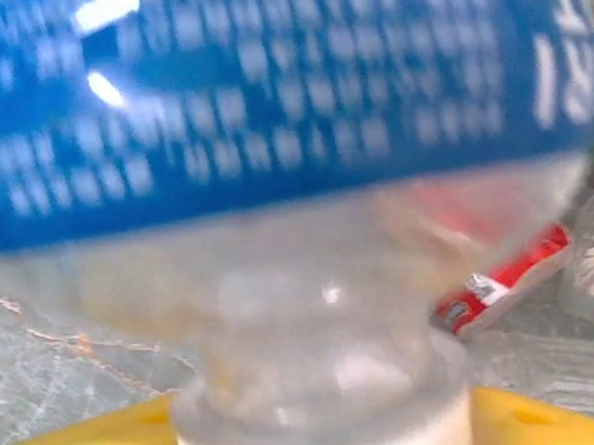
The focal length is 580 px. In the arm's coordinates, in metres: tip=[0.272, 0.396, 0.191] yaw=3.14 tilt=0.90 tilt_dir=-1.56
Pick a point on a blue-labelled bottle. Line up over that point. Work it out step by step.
Blue-labelled bottle: pixel (214, 83)
Where the gripper would land: (346, 415)
Gap right in the image ~ -0.009 m
Gap up in the image ~ 0.020 m
Image right, in the arm's axes = (cos(yaw), sin(yaw)) = (cos(3.14), sin(3.14)) = (-1.000, 0.002)
Image up, in the arm's axes = (-sin(yaw), cos(yaw)) = (-0.002, -1.000)
Move = gap right * image right + gap up * image up = -0.009 * (-1.000, 0.002) + 0.020 * (-0.002, -1.000) = (0.009, -0.020) m
Target = tip + move = (0.272, 0.396) + (0.009, -0.020) = (0.281, 0.376) m
Distance to move = sqrt(0.009**2 + (-0.020)**2) = 0.022 m
Already lined up (within 0.02 m)? 0.022 >= 0.02, so no
